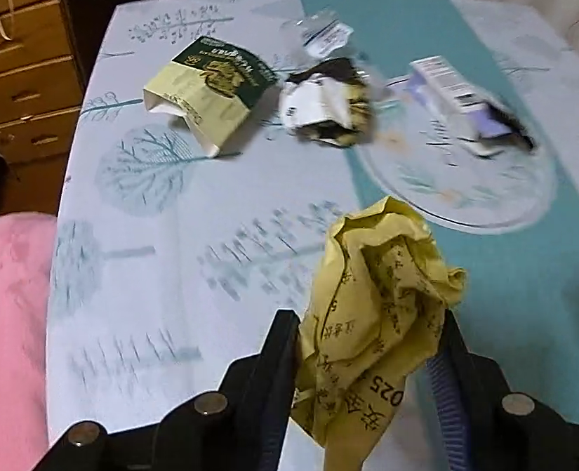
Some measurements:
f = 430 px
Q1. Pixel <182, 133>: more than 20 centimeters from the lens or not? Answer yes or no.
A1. Yes

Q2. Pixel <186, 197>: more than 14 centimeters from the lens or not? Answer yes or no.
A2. Yes

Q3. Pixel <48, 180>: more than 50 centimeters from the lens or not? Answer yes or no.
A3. Yes

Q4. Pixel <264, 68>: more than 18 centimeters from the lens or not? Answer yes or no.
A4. Yes

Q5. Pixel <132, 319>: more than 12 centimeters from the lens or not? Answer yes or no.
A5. Yes

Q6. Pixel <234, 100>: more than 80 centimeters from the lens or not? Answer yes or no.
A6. No

